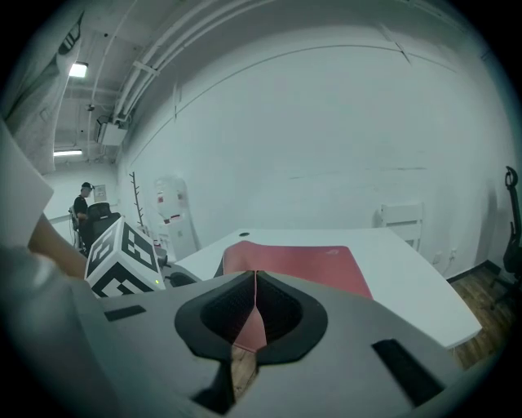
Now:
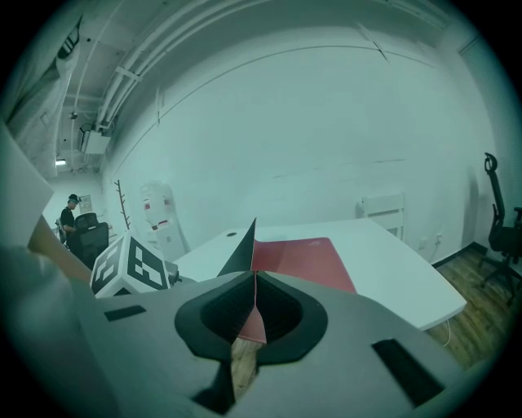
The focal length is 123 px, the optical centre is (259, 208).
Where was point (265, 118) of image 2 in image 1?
[284, 117]
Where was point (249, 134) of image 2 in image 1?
[267, 132]
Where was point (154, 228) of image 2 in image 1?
[166, 221]
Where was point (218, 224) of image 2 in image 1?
[230, 222]
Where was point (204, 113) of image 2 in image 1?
[222, 109]
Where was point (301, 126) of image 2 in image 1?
[322, 126]
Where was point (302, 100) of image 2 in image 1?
[323, 100]
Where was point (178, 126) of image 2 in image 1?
[195, 121]
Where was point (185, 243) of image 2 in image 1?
[196, 239]
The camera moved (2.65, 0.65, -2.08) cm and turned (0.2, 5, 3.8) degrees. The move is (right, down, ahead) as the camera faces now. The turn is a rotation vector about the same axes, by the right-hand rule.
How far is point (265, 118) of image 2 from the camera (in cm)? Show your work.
Match in image 1: (284, 117)
Lens distortion: too large to triangulate
Estimated depth ≈ 76.0 cm
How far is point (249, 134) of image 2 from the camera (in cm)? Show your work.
Match in image 1: (267, 132)
Lens distortion: too large to triangulate
Estimated depth ≈ 81.2 cm
